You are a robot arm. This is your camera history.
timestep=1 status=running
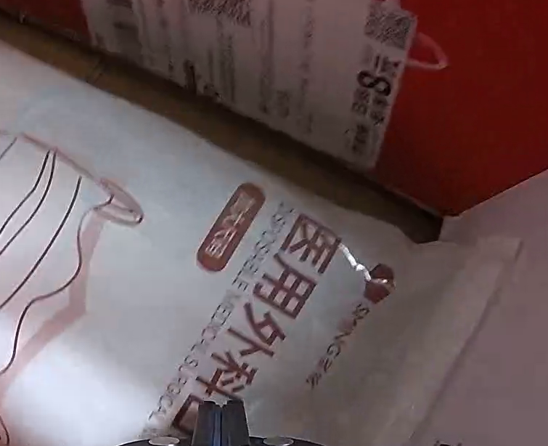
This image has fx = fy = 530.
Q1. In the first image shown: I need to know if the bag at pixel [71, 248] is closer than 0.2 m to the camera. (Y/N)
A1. Y.

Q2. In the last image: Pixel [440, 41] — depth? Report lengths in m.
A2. ~0.144 m.

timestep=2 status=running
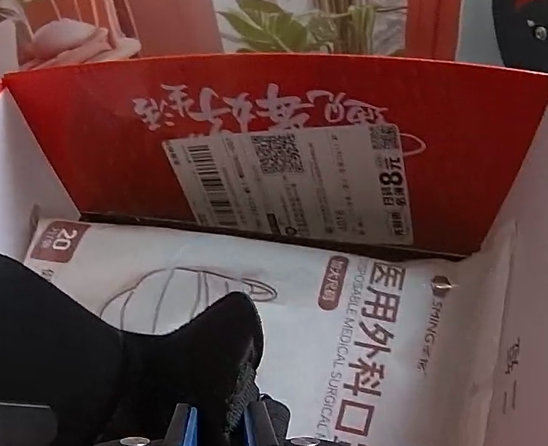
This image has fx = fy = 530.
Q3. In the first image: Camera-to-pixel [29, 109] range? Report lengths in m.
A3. ~0.165 m.

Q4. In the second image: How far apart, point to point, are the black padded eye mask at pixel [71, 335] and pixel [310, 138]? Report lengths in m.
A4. ~0.147 m.

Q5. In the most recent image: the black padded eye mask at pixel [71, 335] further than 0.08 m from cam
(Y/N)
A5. Y.

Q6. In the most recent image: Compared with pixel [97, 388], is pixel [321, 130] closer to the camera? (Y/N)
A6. N.

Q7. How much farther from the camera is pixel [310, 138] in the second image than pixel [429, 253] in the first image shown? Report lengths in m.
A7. 0.088 m.

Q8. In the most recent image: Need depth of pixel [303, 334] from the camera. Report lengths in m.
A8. ~0.235 m.

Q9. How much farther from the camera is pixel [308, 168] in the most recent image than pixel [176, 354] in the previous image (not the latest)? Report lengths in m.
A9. 0.129 m.

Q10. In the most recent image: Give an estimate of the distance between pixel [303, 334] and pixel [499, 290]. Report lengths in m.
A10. ~0.089 m.

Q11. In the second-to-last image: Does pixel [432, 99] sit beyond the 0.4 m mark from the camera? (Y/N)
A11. N.

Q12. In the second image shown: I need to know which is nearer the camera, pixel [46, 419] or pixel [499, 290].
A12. Pixel [46, 419].

